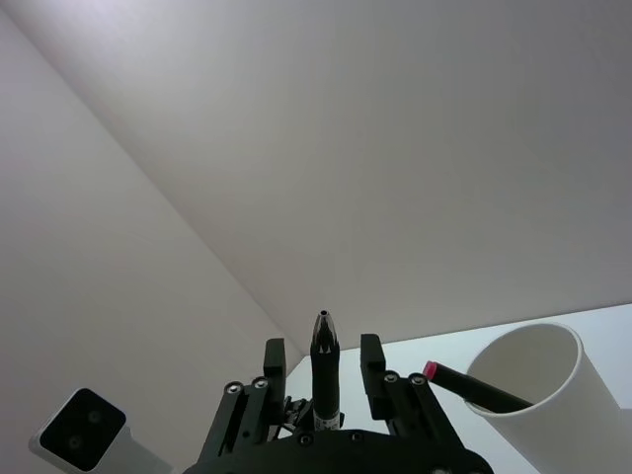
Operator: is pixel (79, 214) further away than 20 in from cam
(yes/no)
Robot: yes
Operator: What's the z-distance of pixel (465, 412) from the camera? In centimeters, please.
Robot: I'd estimate 44.3 cm.
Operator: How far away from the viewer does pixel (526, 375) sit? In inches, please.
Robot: 11.9 in.
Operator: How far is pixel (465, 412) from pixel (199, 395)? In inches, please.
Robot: Roughly 20.4 in.
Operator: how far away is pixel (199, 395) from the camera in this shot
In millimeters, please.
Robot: 759 mm.
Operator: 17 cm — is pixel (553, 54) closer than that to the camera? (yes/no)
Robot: no
